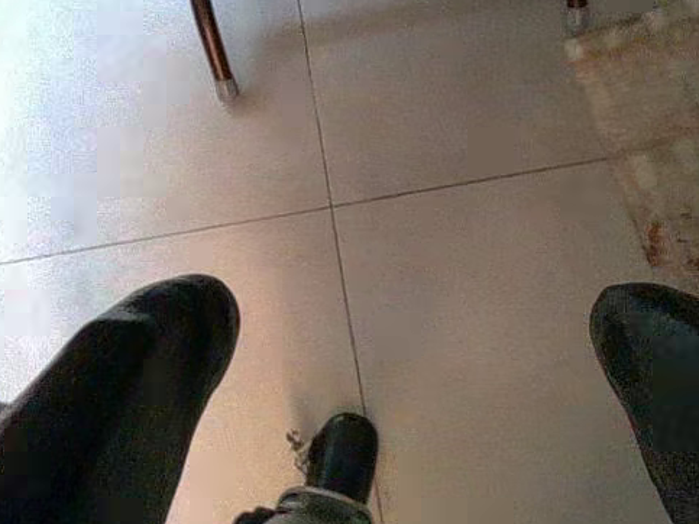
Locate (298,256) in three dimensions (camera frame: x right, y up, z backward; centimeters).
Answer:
(-5.8, 0.6, -67.8)

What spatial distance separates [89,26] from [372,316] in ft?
1.657

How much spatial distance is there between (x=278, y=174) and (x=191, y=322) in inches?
24.08

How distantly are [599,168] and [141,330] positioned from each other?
2.213ft

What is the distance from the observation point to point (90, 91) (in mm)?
721

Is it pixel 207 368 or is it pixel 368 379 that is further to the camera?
pixel 368 379

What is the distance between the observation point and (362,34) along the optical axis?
686mm

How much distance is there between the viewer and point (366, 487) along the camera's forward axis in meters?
0.619

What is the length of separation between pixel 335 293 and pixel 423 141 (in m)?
0.205

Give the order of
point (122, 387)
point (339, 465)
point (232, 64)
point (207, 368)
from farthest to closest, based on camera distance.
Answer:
point (232, 64)
point (339, 465)
point (207, 368)
point (122, 387)

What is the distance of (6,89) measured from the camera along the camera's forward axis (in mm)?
735

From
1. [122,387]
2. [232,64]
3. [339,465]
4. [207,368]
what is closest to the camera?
[122,387]

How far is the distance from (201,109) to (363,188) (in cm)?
22.0

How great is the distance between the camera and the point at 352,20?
689mm

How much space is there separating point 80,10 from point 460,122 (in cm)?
49.7

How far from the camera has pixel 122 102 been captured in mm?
714

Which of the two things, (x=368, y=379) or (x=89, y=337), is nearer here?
(x=89, y=337)

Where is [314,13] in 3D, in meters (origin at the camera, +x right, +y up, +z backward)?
(-0.041, 0.301, -0.694)

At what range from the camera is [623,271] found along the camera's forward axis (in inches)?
25.54

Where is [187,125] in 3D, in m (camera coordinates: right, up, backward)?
(-0.194, 0.165, -0.702)

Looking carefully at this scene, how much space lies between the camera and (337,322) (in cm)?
66.8

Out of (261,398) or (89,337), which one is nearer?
(89,337)

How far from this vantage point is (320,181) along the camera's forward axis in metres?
0.681
